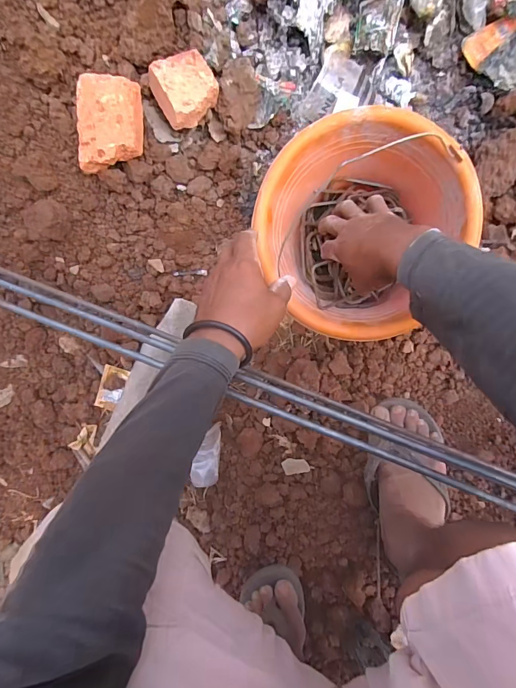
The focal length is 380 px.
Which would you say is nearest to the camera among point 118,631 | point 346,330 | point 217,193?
point 118,631

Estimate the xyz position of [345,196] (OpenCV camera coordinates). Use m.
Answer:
(0.125, -0.210, 0.542)

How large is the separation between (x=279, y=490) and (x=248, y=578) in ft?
0.501

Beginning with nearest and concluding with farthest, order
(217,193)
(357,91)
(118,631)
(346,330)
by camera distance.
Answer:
(118,631) → (346,330) → (357,91) → (217,193)

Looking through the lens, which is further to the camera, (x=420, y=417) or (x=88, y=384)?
(x=88, y=384)

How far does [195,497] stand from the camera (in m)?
0.647

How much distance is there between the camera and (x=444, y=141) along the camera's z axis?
0.397 m

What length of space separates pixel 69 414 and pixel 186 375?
47.4 centimetres

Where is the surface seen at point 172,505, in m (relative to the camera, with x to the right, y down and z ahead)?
(-0.063, 0.119, 0.279)

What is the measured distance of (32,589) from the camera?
0.221m

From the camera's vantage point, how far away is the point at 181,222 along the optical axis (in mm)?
600

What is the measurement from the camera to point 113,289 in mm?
604

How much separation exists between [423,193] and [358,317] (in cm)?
17.2

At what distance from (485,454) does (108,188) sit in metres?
0.681

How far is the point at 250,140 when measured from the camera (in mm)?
595

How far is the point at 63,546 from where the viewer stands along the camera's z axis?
0.233 m

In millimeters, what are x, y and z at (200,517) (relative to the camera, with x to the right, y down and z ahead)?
(-98, 295, 646)

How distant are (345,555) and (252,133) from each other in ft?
2.203

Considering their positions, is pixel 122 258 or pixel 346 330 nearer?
pixel 346 330

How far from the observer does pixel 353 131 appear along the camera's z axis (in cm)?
43.2

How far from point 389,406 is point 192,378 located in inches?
14.78

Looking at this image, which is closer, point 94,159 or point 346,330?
point 346,330

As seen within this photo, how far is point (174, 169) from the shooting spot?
23.18 inches
